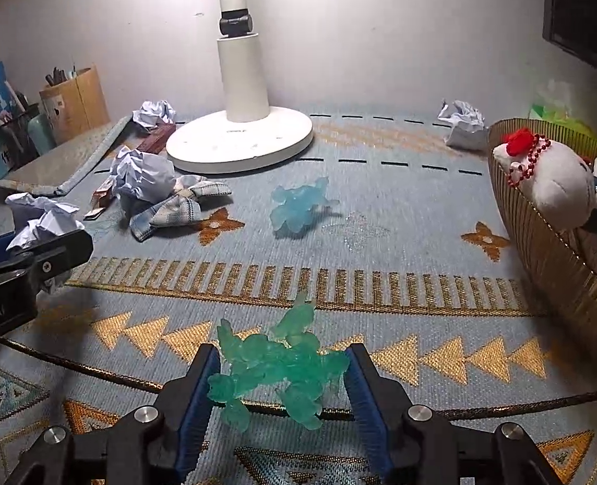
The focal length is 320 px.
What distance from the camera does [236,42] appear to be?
281 mm

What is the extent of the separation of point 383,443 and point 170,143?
0.335 metres

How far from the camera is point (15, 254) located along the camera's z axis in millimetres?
116

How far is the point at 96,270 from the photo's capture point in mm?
197

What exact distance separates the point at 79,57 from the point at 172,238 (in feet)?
1.300

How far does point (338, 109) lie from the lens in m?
0.400

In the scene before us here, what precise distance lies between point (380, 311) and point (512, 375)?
3.26 inches

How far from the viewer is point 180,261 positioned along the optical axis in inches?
7.90

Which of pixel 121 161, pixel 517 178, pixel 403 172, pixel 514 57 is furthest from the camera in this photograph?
pixel 514 57

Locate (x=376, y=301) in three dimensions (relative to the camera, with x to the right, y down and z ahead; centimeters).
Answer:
(4.3, 3.2, 17.1)

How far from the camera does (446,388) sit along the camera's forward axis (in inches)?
5.09

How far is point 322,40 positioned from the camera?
340 mm

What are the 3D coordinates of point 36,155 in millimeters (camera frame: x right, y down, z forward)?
(-442, -162, 401)

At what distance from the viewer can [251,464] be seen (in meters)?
0.108

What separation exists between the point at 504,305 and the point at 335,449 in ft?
0.425

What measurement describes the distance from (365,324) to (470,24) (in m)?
0.390

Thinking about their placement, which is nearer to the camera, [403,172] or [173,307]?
[173,307]

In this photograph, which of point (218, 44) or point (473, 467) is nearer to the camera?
point (473, 467)

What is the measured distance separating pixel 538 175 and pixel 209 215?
0.214m

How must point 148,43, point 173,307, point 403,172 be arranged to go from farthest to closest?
1. point 148,43
2. point 403,172
3. point 173,307

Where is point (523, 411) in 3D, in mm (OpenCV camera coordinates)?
(113, 79, 113)

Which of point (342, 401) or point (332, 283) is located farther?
point (332, 283)

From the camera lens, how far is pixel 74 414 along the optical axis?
118 mm
